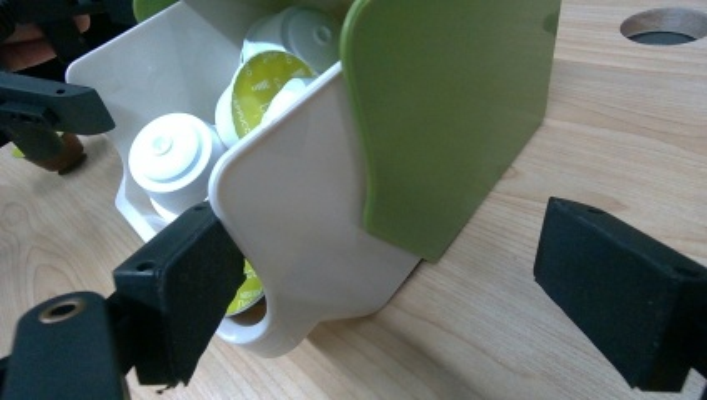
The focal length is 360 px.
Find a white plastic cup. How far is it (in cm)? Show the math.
Location: (177, 149)
Opposite edges: (141, 186), (216, 133)
Apparent size = √((216 - 141)² + (186 - 133)²) = 92 px
Physical size ≈ 3.6 cm
Distance = focal length × physical size / apparent size = 360 × 3.6 / 92 = 14.1 cm
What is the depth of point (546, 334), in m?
0.143
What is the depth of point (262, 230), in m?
0.084
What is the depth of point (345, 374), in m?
0.155
